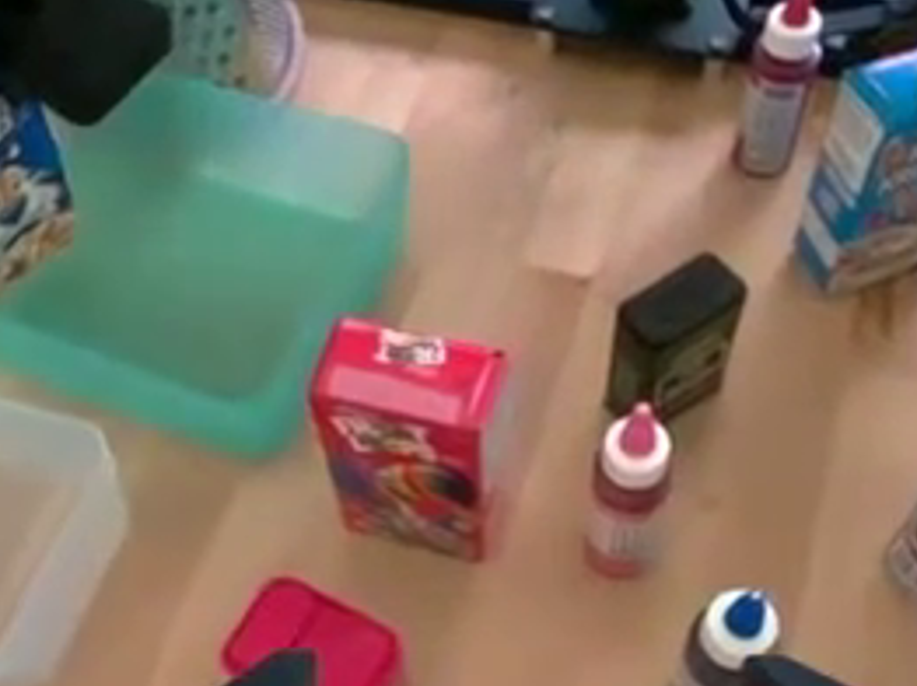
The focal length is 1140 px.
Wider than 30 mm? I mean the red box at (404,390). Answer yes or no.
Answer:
yes
